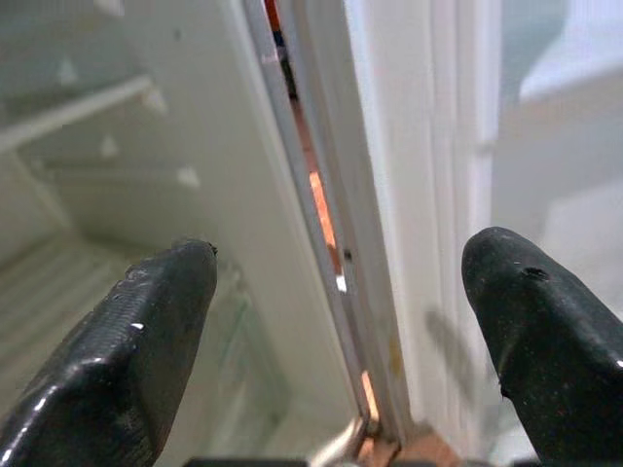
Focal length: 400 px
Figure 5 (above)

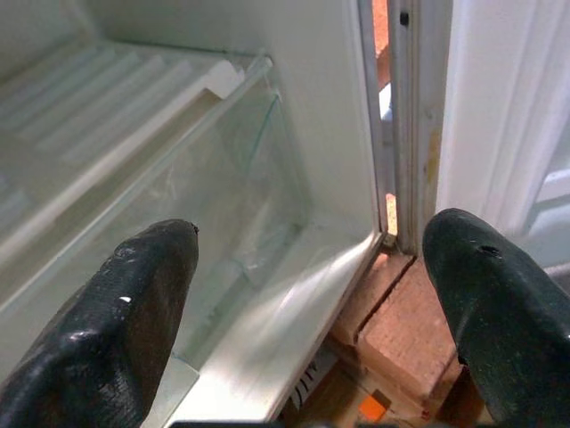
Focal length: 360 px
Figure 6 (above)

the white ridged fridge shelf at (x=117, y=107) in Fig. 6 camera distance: 0.28 m
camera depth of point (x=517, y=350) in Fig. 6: 0.06 m
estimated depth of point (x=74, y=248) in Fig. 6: 0.23 m
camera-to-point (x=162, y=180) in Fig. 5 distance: 0.36 m
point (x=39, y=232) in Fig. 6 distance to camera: 0.22 m
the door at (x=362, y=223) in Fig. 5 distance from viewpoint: 0.30 m
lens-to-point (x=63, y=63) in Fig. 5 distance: 0.32 m
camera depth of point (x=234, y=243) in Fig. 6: 0.39 m
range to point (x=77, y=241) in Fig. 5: 0.49 m
